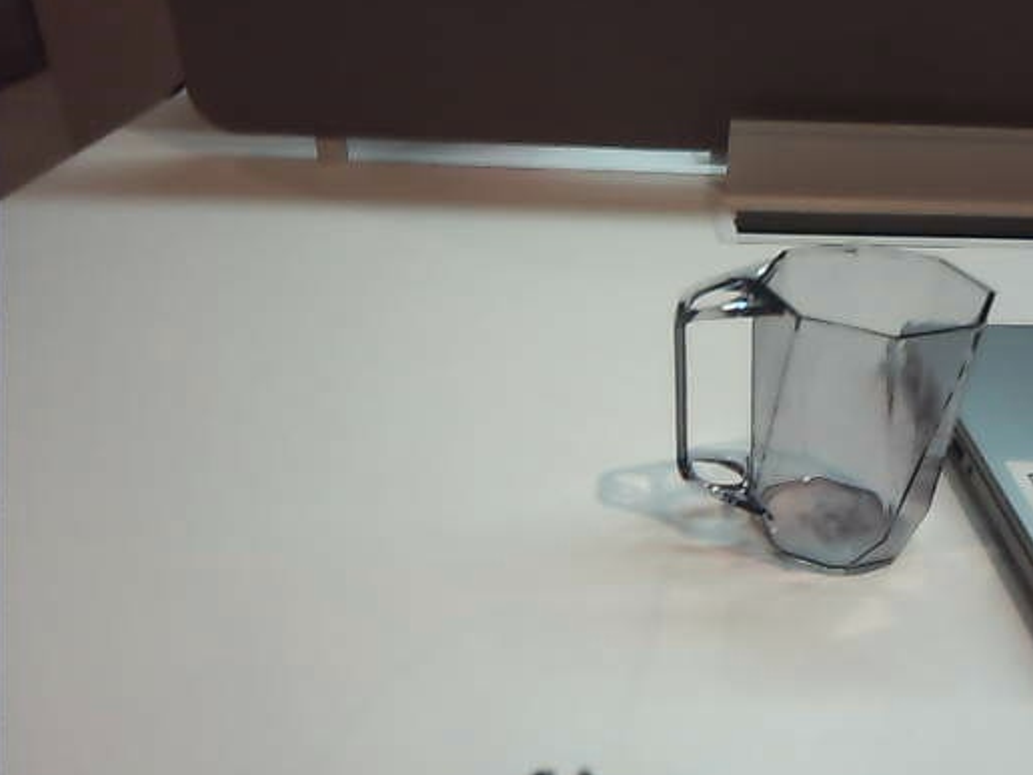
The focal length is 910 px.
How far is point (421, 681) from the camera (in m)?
0.29
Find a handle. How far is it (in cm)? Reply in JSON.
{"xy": [751, 301], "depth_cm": 30.7}
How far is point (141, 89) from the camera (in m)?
1.10
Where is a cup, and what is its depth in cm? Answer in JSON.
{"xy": [863, 331], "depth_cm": 28.3}
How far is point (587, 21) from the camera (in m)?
0.68
